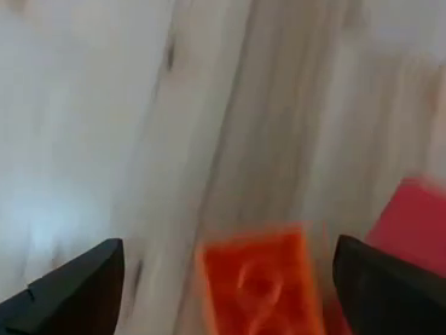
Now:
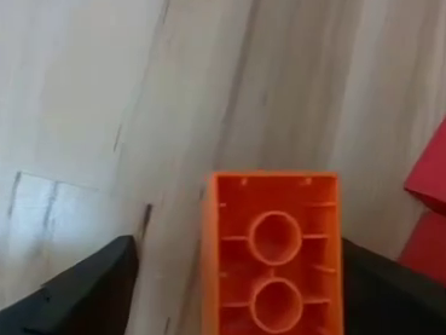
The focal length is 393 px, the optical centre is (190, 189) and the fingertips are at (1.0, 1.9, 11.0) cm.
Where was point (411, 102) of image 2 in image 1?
[374, 163]
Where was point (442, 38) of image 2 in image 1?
[401, 107]
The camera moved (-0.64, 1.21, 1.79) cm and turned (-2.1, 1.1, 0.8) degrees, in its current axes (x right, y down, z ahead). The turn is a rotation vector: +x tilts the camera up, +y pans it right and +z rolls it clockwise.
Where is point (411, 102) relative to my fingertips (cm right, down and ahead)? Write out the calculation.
In image 1: (374, 163)
Lens distortion: small
Corrected for the turn = (374, 163) rotated by (2.1, -1.1, -0.8) degrees = (365, 146)
Shift in x = 365 - 411 = -46 px
Pixels from centre = 365 - 190 = 175 px
Depth = (focal length * move right - pixels from centre * move ahead) / shift = (393 * (-0.64) - 175 * 1.79) / (-46) = (-251.52 - 313.25) / (-46) = -564.77 / (-46) = 12.3 cm
Right of the camera = (x - centre x) * depth / focal length = (411 - 190) * 12.3 / 393 = 6.9 cm
Down from the camera = (y - centre y) * depth / focal length = (102 - 189) * 12.3 / 393 = -2.7 cm
Offset = (right, down, depth) - fingertips = (6.9, -2.7, 12.3) - (1.0, 1.9, 11.0) = (5.9, -4.6, 1.3) cm
Would the fingertips close on that exact spot? no
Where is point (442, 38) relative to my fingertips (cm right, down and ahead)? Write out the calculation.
In image 1: (401, 107)
Lens distortion: small
Corrected for the turn = (401, 107) rotated by (2.1, -1.1, -0.8) degrees = (392, 90)
Shift in y = 90 - 38 = 52 px
Pixels from centre = 90 - 189 = -99 px
Depth = (focal length * move down - pixels from centre * move ahead) / shift = (393 * 1.21 - (-99) * 1.79) / 52 = (475.53 - (-177.21)) / 52 = 652.74 / 52 = 12.6 cm
Right of the camera = (x - centre x) * depth / focal length = (442 - 190) * 12.6 / 393 = 8.1 cm
Down from the camera = (y - centre y) * depth / focal length = (38 - 189) * 12.6 / 393 = -4.8 cm
Offset = (right, down, depth) - fingertips = (8.1, -4.8, 12.6) - (1.0, 1.9, 11.0) = (7.1, -6.7, 1.6) cm
Would the fingertips close on that exact spot? no
